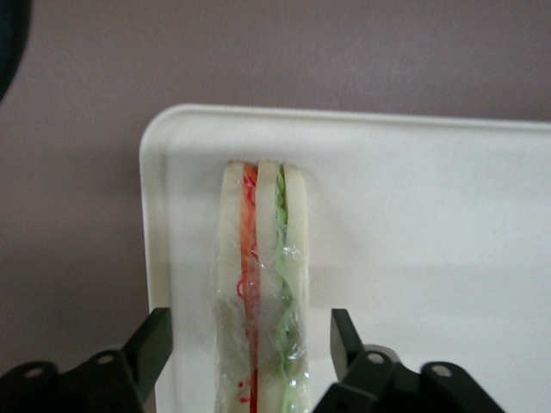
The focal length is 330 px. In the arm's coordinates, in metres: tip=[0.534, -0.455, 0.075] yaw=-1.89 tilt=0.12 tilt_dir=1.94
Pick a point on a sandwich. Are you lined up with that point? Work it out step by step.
Sandwich: at (263, 285)
Spot straight below the gripper: (253, 317)
Gap right in the picture ≈ 0.004 m
Gap up in the picture ≈ 0.016 m
Picture right, in the arm's axes = (cos(yaw), sin(yaw)) = (cos(-1.89), sin(-1.89)) = (-0.314, -0.949)
Picture up, in the arm's axes = (-sin(yaw), cos(yaw)) = (0.949, -0.314)
Move = gap right × picture right + gap up × picture up = 0.004 × (-0.314, -0.949) + 0.016 × (0.949, -0.314) = (0.014, -0.009) m
Goal = tip + move = (0.534, -0.455) + (0.014, -0.009) = (0.548, -0.464) m
Distance to move = √(0.014² + (-0.009)²) = 0.017 m
Lined up (within 0.02 m)? 0.017 < 0.02, so yes
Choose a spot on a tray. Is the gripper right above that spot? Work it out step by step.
Tray: at (413, 224)
Spot straight below the gripper: (253, 317)
Gap right in the picture ≈ 0.095 m
Gap up in the picture ≈ 0.028 m
Picture right, in the arm's axes = (cos(yaw), sin(yaw)) = (cos(-1.89), sin(-1.89)) = (-0.314, -0.949)
Picture up, in the arm's axes = (-sin(yaw), cos(yaw)) = (0.949, -0.314)
Move = gap right × picture right + gap up × picture up = 0.095 × (-0.314, -0.949) + 0.028 × (0.949, -0.314) = (-0.003, -0.099) m
Goal = tip + move = (0.534, -0.455) + (-0.003, -0.099) = (0.531, -0.554) m
Distance to move = √((-0.003)² + (-0.099)²) = 0.099 m
Lined up (within 0.02 m)? 0.099 ≥ 0.02, so no
